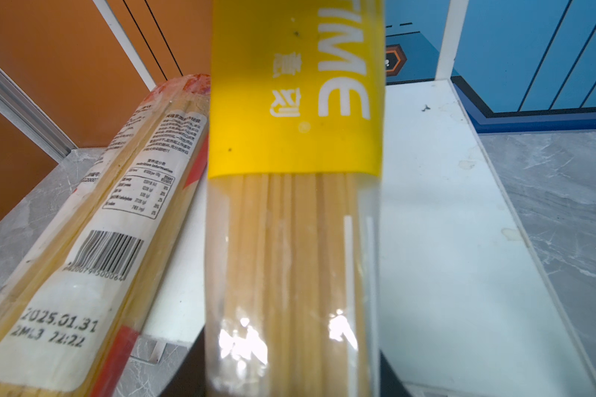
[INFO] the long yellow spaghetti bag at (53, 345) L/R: Left.
